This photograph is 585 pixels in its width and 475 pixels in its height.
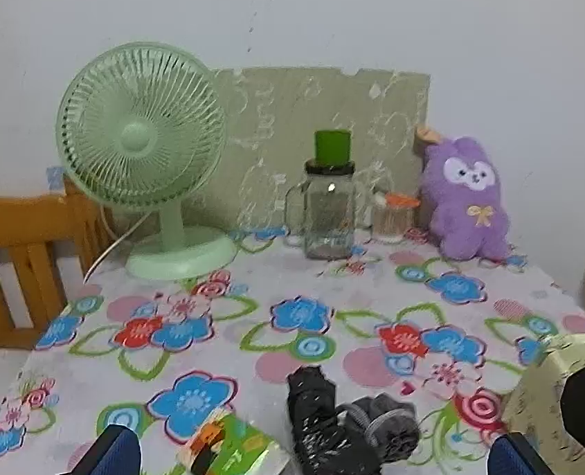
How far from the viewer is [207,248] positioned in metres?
0.627

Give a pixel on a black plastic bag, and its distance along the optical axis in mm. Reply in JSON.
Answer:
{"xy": [325, 434], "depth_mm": 270}

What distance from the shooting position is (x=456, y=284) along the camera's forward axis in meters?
0.551

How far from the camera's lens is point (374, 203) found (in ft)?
2.260

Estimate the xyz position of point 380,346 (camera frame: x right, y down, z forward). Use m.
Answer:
(0.091, 0.111, 0.424)

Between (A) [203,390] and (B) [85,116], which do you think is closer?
(A) [203,390]

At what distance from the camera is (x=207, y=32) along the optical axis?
25.03 inches

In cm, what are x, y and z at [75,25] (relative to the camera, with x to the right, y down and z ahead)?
(-37.1, -38.1, 60.6)

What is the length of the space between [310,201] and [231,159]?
18.8 centimetres

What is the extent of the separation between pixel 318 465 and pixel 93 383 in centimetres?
24.9

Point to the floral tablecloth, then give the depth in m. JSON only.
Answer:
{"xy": [279, 351], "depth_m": 0.423}

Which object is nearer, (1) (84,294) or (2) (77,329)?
(2) (77,329)

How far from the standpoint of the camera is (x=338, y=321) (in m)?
0.471

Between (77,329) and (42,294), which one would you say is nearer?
(77,329)

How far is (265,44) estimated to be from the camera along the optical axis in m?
0.650

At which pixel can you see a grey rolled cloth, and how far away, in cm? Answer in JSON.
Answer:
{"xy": [387, 424], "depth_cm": 27.6}

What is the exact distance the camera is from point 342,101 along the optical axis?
68.9 cm

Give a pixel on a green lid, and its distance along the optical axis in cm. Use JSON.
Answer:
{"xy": [333, 147], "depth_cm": 58.6}

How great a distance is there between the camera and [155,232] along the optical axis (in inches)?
29.68

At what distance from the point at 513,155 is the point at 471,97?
0.139 metres

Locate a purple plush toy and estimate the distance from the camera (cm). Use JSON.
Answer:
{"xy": [466, 199], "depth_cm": 62.5}

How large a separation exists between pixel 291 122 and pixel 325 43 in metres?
0.146

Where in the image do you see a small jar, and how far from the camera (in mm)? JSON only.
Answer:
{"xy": [392, 219], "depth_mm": 677}
